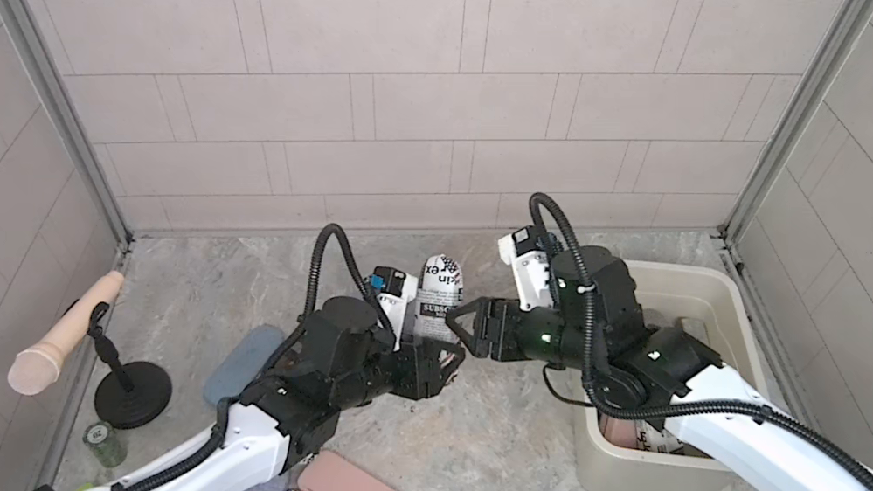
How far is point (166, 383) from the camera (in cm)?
100.5
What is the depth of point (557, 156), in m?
1.141
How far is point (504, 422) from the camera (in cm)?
97.4
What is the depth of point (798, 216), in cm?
104.5
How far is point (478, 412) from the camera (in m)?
0.983
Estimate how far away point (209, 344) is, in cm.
106.2
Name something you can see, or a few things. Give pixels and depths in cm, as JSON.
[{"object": "green small object", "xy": [107, 443], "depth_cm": 87.3}, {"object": "black microphone stand", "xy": [127, 397], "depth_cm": 96.5}]
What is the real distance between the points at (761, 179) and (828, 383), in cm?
37.4
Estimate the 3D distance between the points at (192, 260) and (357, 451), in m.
0.490
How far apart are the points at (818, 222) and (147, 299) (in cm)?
111.1
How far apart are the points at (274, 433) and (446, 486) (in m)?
0.414
